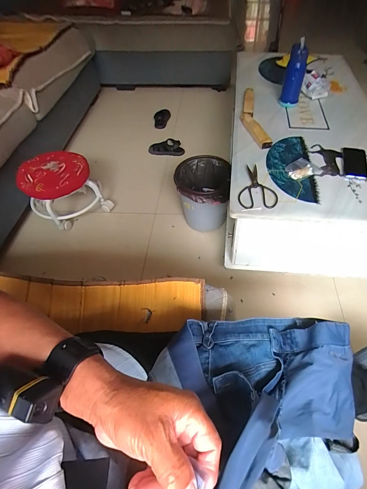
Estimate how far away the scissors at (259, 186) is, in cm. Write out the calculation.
Opposite edges: (255, 164), (255, 207)
True size across the line of sight ≈ 13.4 cm
Size in the image = 207 − 164 = 43 px
Focal length ≈ 250 px
Distance = focal length × true size / size in the image = 250 × 13.4 / 43 = 77.9 cm
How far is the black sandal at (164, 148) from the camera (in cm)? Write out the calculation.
Opposite edges: (148, 149), (184, 150)
True size across the line of sight ≈ 21.5 cm
Size in the image = √((184 − 148)² + (150 − 149)²) = 36 px
Distance = focal length × true size / size in the image = 250 × 21.5 / 36 = 149.3 cm
